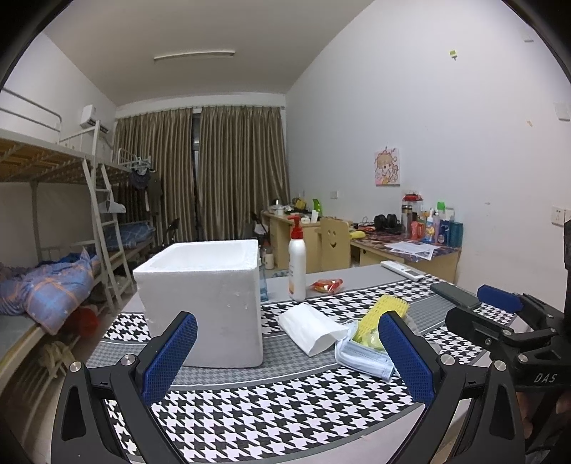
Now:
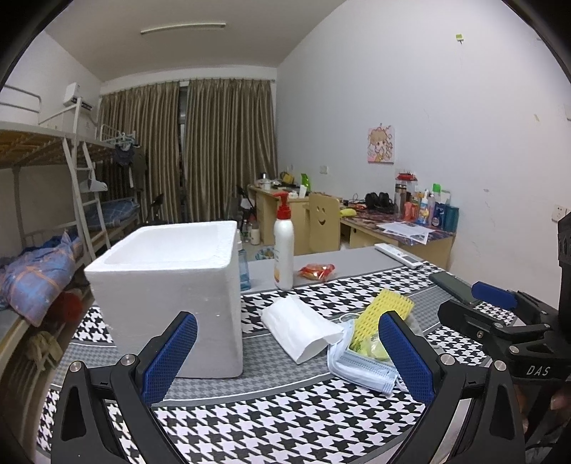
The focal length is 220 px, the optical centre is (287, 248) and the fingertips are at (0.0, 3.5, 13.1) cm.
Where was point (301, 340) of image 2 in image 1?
[311, 335]
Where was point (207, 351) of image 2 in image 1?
[234, 341]
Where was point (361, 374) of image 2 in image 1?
[363, 362]
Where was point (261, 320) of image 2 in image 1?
[278, 323]
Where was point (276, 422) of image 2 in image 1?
[290, 400]
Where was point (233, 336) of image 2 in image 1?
[257, 328]
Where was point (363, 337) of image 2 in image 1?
[365, 333]
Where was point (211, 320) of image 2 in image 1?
[240, 313]
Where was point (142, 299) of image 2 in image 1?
[183, 295]
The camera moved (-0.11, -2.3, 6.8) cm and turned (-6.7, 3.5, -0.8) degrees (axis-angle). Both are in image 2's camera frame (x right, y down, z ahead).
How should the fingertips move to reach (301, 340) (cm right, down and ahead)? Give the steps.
Same point in image 1: (311, 335)
Lens distortion: small
With the camera's turn undone = (311, 335) rotated by (6.7, -3.5, 0.8) degrees = (296, 306)
Shift in y = 306 - 340 = -34 px
Pixels from centre = 306 - 248 = 58 px
Depth = (focal length * move down - pixels from centre * move ahead) / shift = (220 * (-2.3) - 58 * 6.8) / (-34) = (-506 - 394.4) / (-34) = -900.4 / (-34) = 26.5 cm
Right of the camera ~ 1.8 cm
Down from the camera ~ 11.8 cm
From the fingertips = (right, down, depth) - fingertips = (1.8, 11.8, 26.5) - (0.0, 3.5, 13.1) = (1.8, 8.3, 13.4) cm
Would the fingertips close on that exact spot? no
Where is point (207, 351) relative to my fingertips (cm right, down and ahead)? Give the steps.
Same point in image 1: (234, 341)
Lens distortion: too large to triangulate
Depth by eye ~ 21.5 cm
Right of the camera ~ -8.9 cm
Down from the camera ~ 11.5 cm
From the fingertips = (right, down, depth) - fingertips = (-8.9, 11.5, 21.5) - (0.0, 3.5, 13.1) = (-8.9, 8.0, 8.4) cm
Would the fingertips close on that exact spot? no
